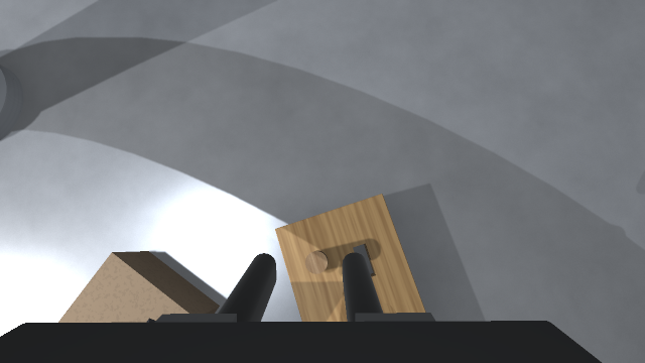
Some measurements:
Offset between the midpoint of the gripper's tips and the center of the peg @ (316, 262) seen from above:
1 mm
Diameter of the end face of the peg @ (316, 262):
16 mm
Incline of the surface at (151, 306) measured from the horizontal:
0°
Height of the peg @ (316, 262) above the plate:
19 mm
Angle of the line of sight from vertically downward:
11°
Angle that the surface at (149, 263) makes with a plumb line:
0°
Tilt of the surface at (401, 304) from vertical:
90°
